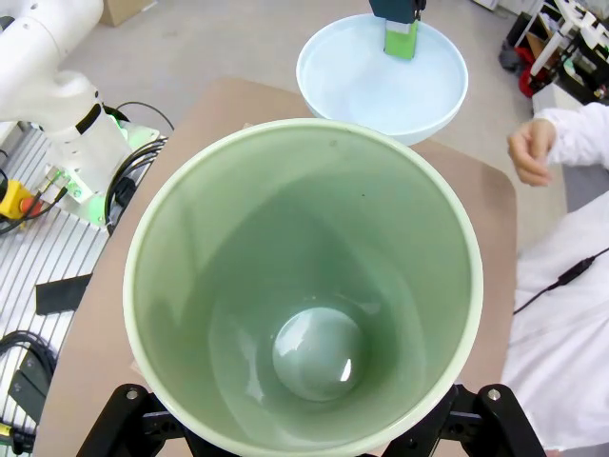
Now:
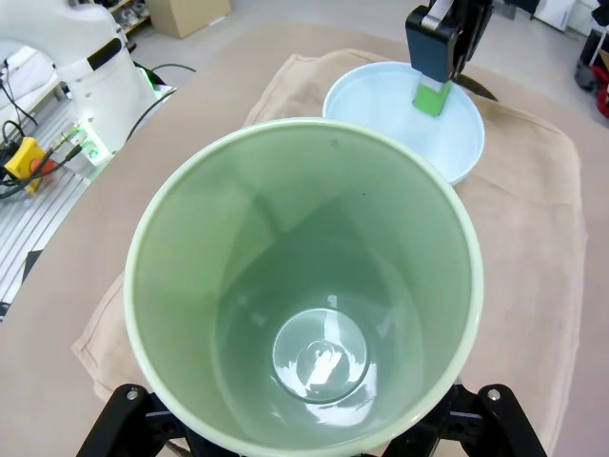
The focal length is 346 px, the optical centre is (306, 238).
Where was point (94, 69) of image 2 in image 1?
[81, 133]
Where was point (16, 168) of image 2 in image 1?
[8, 211]
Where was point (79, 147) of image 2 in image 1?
[65, 189]
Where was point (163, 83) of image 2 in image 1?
[127, 119]
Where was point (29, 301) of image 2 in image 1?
[82, 338]
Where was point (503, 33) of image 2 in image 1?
[434, 11]
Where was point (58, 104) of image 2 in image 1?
[23, 134]
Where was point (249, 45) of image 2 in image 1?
[208, 107]
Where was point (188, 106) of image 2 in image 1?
[171, 173]
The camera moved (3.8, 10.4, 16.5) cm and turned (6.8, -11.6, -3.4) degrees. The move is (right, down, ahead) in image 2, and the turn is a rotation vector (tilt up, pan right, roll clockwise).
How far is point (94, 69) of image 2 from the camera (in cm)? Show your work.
Match in image 1: (81, 133)
Lens distortion: too large to triangulate
Depth by eye: about 37.2 cm
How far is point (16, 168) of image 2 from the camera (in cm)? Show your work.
Match in image 1: (8, 211)
Lens distortion: too large to triangulate
Depth by eye: about 45.1 cm
